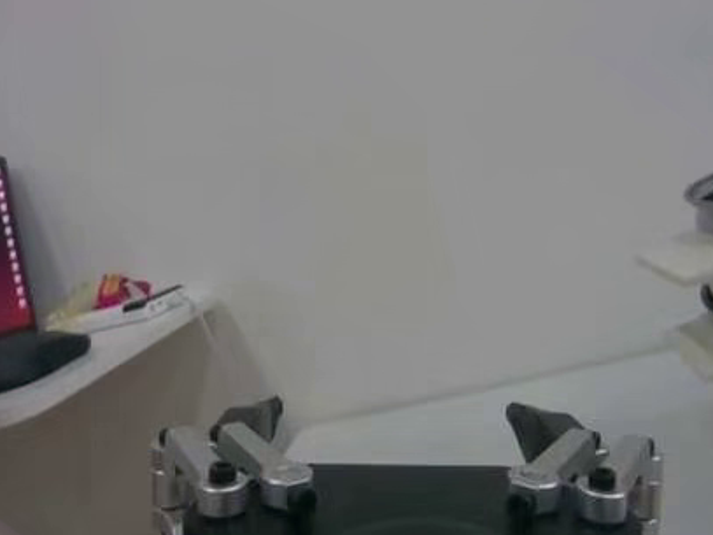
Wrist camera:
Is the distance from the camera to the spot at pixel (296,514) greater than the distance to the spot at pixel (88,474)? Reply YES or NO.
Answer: NO
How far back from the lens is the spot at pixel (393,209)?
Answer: ~68.8 cm
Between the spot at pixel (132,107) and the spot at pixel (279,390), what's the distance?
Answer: ~40.3 cm
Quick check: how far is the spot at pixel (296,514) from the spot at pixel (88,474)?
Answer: ~83.4 cm
